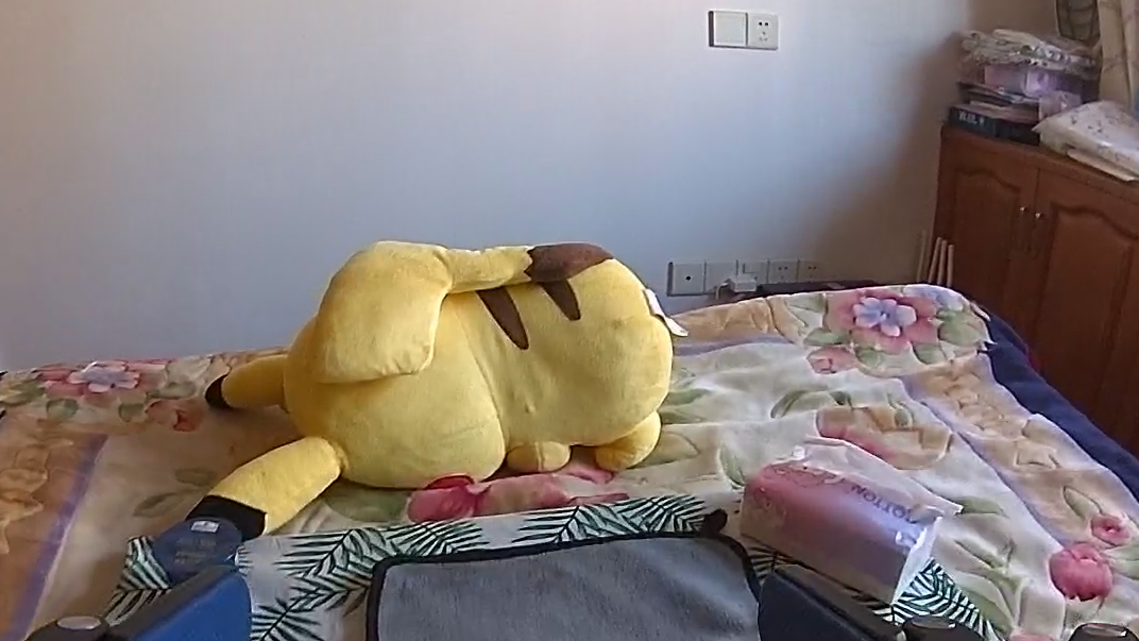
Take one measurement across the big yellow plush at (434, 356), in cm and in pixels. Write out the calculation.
True size ≈ 21.5 cm
Opposite edges: (415, 245), (455, 474)
Size in pixels = √((455 − 415)² + (474 − 245)²) = 232 px
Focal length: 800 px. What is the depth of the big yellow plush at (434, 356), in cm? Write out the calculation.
Depth = focal length × true size ÷ size in pixels = 800 × 21.5 ÷ 232 = 74.1 cm
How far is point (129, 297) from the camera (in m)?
1.650
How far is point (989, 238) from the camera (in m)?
1.585
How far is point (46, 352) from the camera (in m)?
1.677
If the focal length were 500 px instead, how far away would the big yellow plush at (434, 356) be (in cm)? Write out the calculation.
Depth = focal length × true size ÷ size in pixels = 500 × 21.5 ÷ 232 = 46.3 cm
